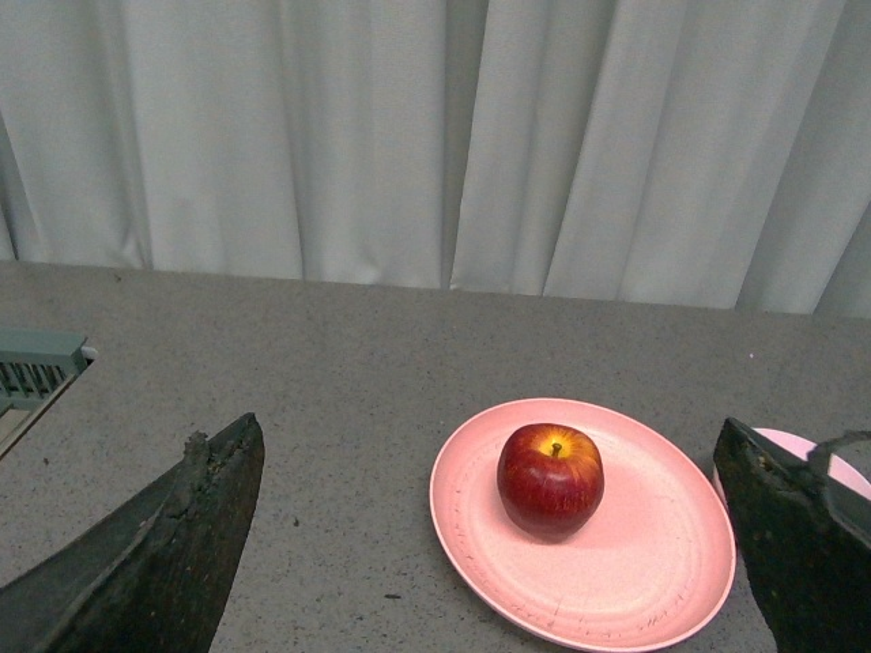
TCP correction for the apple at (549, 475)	6.9 centimeters right and 20.4 centimeters down
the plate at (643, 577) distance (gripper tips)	35.3 centimeters
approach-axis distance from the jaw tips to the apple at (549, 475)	19.7 centimeters
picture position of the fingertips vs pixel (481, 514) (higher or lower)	higher
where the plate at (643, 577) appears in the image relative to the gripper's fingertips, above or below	below
